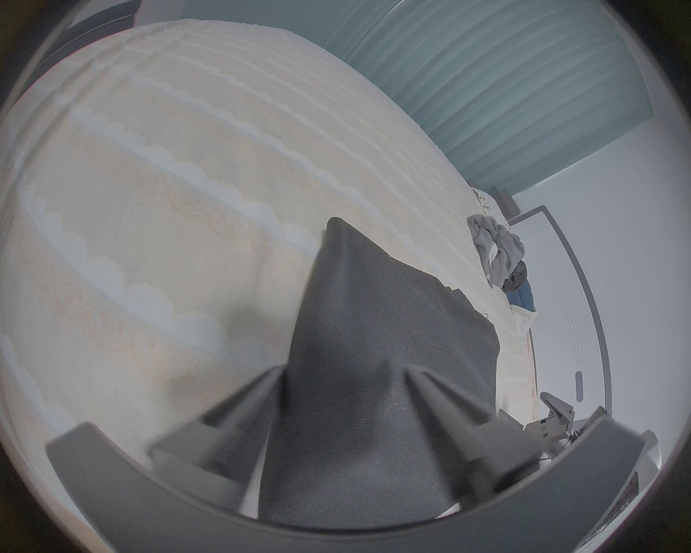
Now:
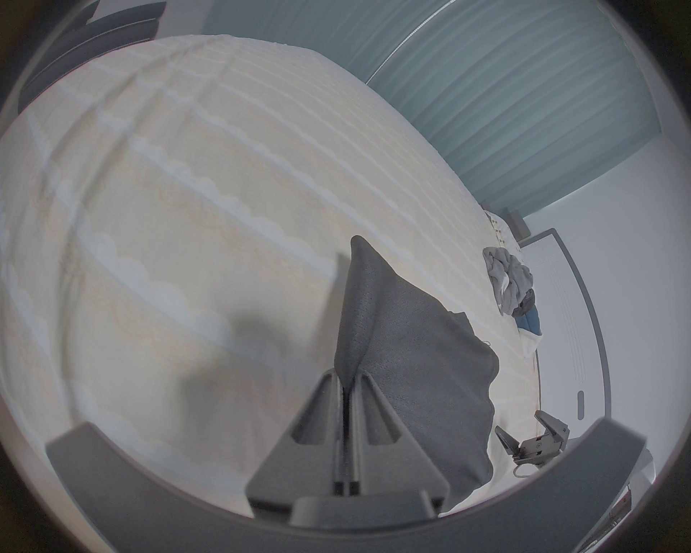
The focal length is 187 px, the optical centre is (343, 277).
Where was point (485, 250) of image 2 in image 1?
[470, 218]
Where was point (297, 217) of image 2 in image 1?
[194, 144]
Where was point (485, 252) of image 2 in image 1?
[470, 220]
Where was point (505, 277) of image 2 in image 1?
[493, 245]
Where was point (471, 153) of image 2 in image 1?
[455, 130]
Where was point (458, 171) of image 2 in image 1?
[443, 149]
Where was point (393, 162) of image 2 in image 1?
[351, 115]
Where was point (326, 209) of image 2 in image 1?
[237, 138]
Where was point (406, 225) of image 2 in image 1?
[357, 167]
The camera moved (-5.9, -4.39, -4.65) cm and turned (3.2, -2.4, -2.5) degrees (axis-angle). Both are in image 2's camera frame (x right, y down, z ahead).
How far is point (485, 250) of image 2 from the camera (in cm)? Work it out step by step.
Match in image 1: (470, 218)
Lens distortion: too large to triangulate
Estimated depth ~ 51.8 cm
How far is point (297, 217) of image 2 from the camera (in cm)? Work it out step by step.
Match in image 1: (194, 144)
Lens distortion: too large to triangulate
Estimated depth ~ 14.8 cm
